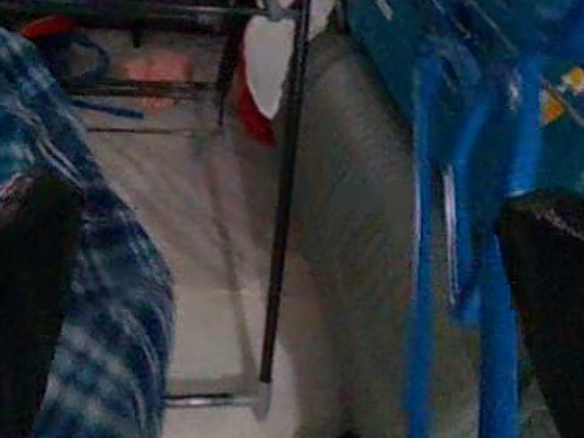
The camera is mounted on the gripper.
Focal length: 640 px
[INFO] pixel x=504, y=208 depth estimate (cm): 10.1
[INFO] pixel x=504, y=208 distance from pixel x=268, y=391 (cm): 86.1
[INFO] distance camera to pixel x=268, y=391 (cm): 92.3
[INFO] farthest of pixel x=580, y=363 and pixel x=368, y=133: pixel x=368, y=133
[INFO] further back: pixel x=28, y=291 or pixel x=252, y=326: pixel x=252, y=326
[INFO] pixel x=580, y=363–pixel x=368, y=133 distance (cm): 67.0
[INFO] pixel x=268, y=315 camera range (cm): 85.6
